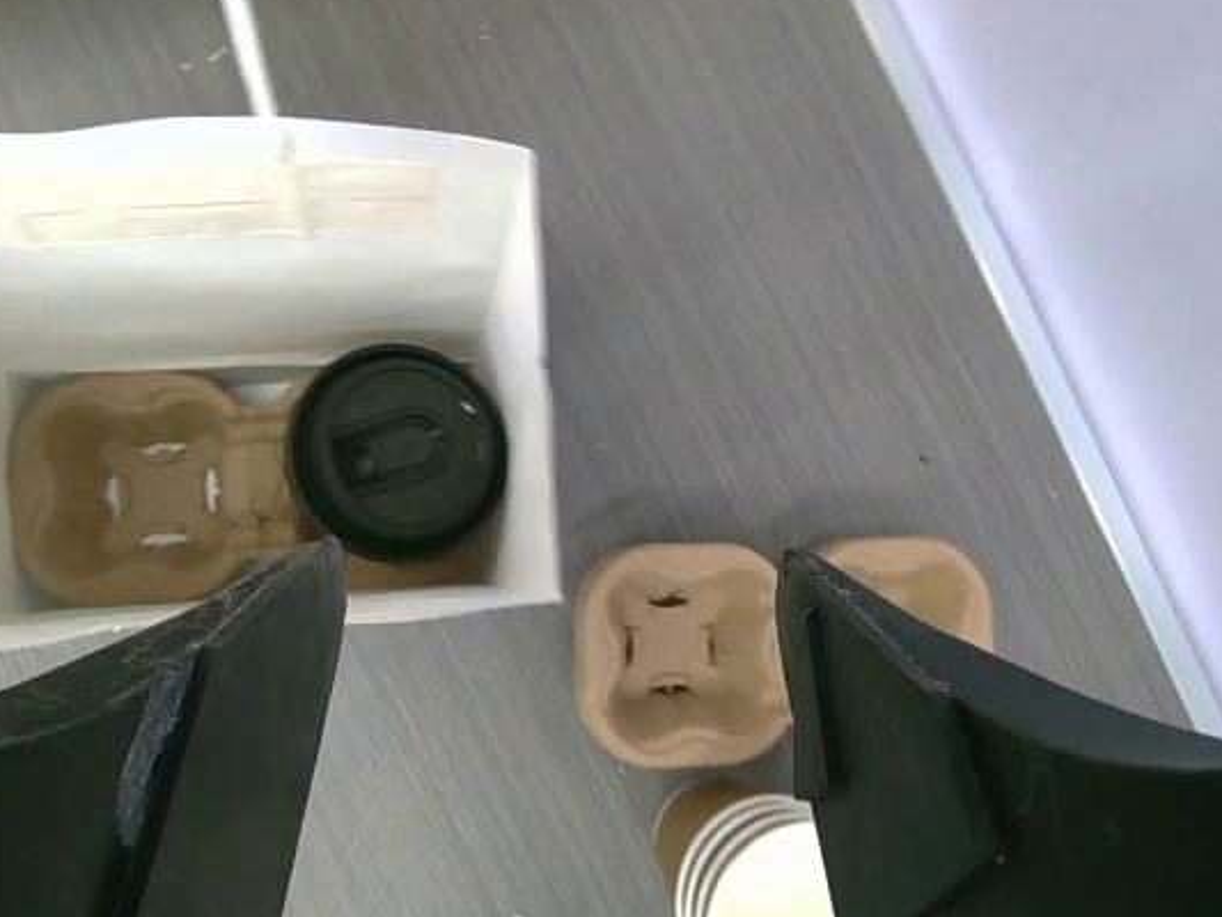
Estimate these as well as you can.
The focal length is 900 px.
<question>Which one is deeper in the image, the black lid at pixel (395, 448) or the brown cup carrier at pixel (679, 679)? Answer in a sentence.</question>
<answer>Checking the brown cup carrier at pixel (679, 679) against the black lid at pixel (395, 448), the farther from the camera turns out to be the brown cup carrier.</answer>
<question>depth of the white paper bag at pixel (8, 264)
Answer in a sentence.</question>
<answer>The depth at the white paper bag at pixel (8, 264) is 27.1 cm.</answer>
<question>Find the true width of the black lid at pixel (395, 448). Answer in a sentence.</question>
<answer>Measured across, the black lid at pixel (395, 448) comes to 8.6 cm.</answer>
